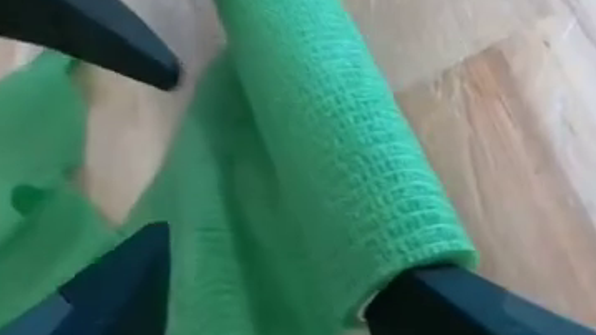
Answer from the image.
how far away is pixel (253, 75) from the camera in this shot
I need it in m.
0.114 m

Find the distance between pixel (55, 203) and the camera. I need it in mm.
198 mm

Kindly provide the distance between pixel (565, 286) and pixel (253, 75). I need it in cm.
7.1 cm

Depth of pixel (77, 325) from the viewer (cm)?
6.2 cm

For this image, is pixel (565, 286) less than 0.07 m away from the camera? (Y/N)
N

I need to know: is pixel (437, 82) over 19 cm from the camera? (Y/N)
N

